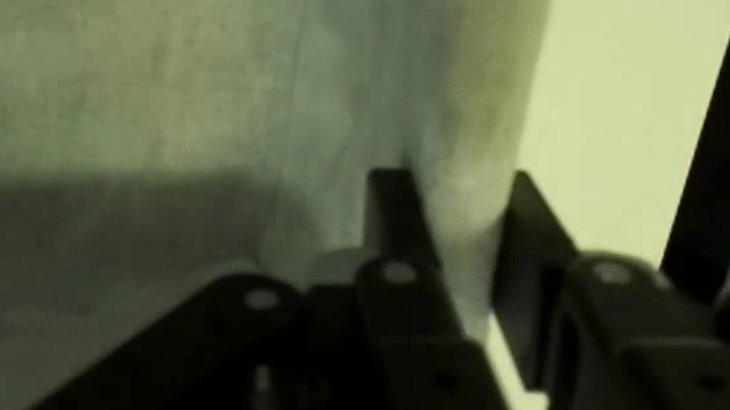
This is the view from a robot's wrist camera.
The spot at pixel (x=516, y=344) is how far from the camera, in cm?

About 14.9 cm

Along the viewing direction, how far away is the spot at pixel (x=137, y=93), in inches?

About 9.0 in

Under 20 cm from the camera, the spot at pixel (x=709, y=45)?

No

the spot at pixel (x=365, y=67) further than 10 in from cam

No

